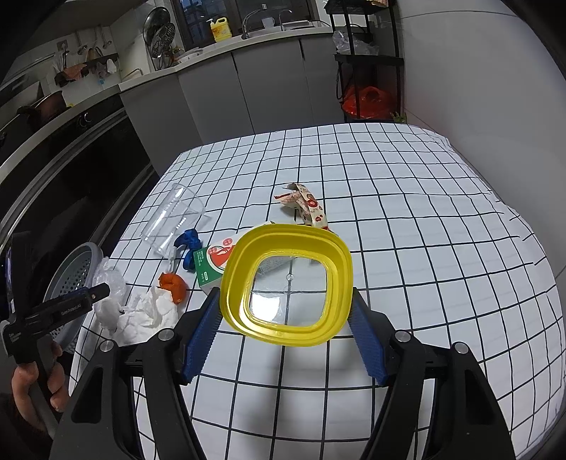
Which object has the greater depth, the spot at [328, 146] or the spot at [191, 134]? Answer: spot at [191, 134]
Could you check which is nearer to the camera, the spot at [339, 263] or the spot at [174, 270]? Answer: spot at [339, 263]
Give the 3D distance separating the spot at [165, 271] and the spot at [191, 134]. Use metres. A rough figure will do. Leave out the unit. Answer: 1.15
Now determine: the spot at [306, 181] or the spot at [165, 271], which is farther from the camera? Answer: spot at [306, 181]
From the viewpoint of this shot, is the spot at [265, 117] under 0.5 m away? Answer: Nope.
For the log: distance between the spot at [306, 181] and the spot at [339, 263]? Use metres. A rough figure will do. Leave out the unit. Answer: 0.24
